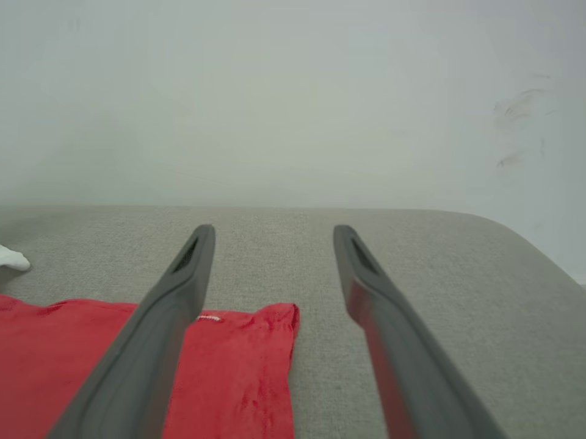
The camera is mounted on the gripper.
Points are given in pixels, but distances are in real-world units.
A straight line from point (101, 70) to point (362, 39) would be 0.426 m long.
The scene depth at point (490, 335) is 0.249 m.
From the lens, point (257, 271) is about 0.293 m away.
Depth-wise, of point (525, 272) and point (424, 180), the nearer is point (525, 272).
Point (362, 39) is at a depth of 0.457 m.
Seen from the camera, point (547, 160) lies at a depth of 0.560 m.
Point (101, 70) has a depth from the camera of 0.467 m.
